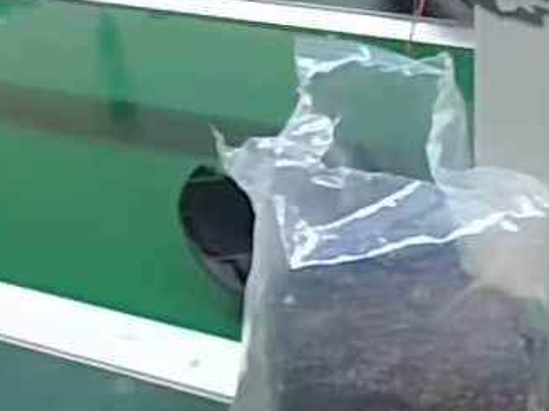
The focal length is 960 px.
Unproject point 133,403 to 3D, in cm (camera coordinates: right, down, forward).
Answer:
(-7.6, 10.9, 55.9)

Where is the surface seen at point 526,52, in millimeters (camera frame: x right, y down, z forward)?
(93, -56, 342)

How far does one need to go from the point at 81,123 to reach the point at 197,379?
3.420ft

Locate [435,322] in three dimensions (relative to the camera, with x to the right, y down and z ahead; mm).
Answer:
(65, 47, 384)

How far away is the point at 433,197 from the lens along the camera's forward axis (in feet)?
1.127

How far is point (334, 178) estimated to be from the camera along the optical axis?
335 millimetres

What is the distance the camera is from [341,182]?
0.335m

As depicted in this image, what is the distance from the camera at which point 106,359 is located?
1.920ft

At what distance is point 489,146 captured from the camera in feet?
1.190

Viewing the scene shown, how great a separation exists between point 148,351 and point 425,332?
24.8 cm

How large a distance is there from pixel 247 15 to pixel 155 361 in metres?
0.511

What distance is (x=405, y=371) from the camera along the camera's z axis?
35.9 cm

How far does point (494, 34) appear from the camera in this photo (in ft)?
1.133

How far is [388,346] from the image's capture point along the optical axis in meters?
0.373

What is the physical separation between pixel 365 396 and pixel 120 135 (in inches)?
49.86

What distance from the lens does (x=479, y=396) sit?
0.359 metres

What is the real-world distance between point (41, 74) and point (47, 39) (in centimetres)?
5.8
